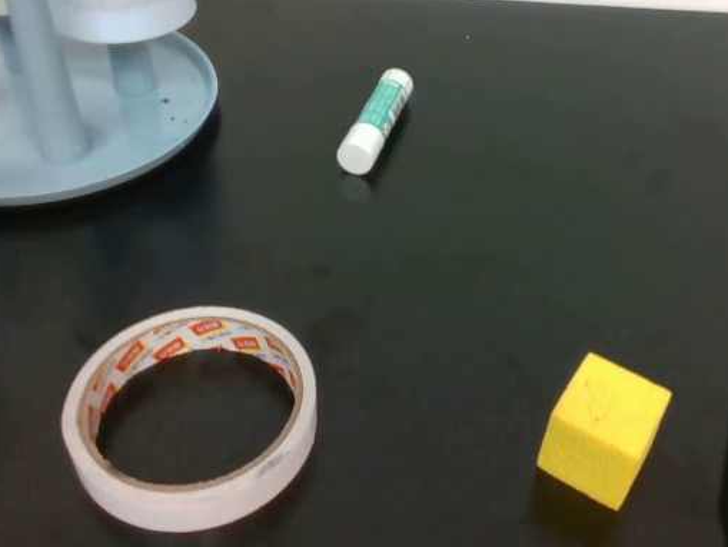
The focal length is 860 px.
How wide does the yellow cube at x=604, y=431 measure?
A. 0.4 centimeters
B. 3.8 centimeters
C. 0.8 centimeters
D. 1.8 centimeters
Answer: B
